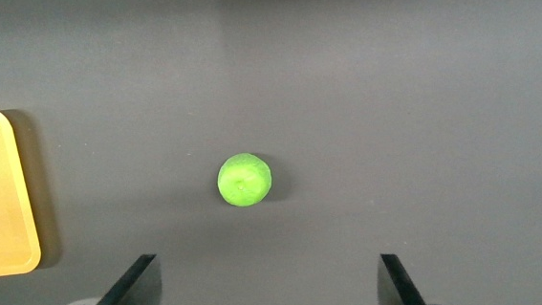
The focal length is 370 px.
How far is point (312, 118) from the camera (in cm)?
55.8
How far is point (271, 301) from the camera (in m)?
0.608
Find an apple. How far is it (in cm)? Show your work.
Pixel: (245, 180)
Opposite edges: (217, 180), (271, 180)
Apparent size = 271 - 217 = 54 px
True size: about 7.7 cm
Depth = focal length * true size / apparent size = 370 * 7.7 / 54 = 52.8 cm
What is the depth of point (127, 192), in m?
0.587
